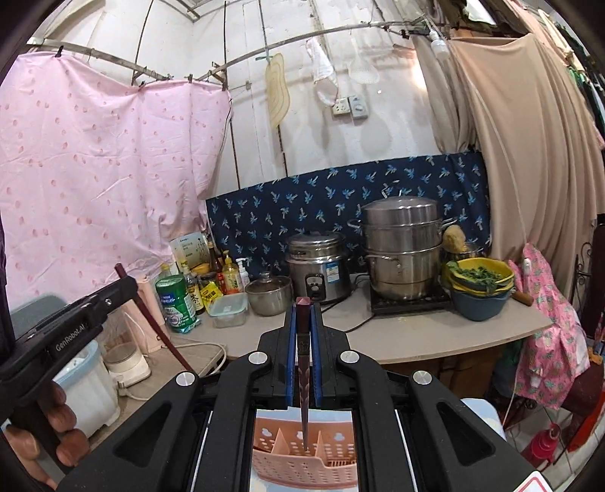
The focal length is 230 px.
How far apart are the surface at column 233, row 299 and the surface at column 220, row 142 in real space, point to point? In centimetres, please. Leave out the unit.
87.6
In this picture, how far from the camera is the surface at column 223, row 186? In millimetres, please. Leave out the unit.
1268
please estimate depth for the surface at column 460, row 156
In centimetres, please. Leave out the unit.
83.6
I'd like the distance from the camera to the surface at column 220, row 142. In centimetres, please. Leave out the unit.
115.9
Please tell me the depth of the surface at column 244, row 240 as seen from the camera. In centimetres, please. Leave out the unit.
124.1
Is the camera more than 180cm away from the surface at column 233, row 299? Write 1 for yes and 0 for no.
0
